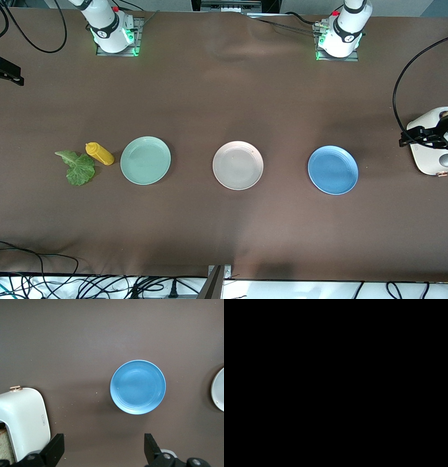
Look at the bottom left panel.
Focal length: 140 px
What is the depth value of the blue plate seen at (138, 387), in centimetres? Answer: Its depth is about 49.9 centimetres.
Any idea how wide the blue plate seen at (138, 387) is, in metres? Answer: roughly 0.199 metres
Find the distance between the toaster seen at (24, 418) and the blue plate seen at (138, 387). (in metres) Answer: Best guess: 0.371 metres.
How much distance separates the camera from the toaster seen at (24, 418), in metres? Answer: The toaster seen at (24, 418) sits about 0.379 metres away.
